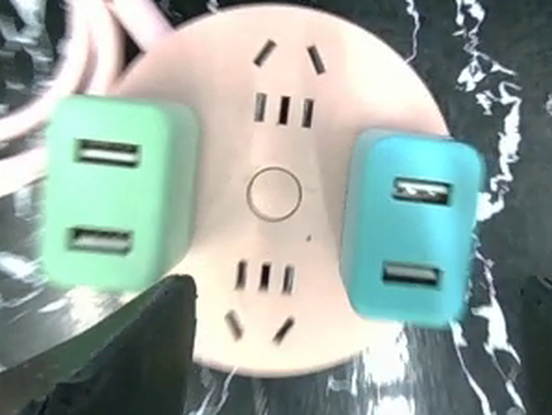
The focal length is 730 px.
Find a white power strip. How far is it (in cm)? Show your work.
Location: (280, 82)
Opposite edges: (253, 6), (353, 355)
Apparent span = √((353 - 253)² + (355 - 6)²) = 363 px
True span ≈ 9.9 cm
Depth = focal length × true span / apparent span = 730 × 9.9 / 363 = 19.9 cm
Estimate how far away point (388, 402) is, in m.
0.236
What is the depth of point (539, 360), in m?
0.131
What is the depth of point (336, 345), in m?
0.204
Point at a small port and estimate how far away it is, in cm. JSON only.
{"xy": [397, 273], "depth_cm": 17.0}
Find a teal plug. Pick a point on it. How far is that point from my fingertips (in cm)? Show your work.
Where the fingertips would meet: at (356, 297), depth ≈ 14.9 cm
Teal plug: at (414, 195), depth ≈ 16.9 cm
Forward = object depth - fingertip depth = 16.9 - 14.9 = 2.0 cm
Right of the fingertips ≈ 1.3 cm
Down from the fingertips ≈ -2.1 cm
Straight-line distance = √(forward² + right² + down²) = √(2.0² + 1.3² + (-2.1)²) = 3.2 cm
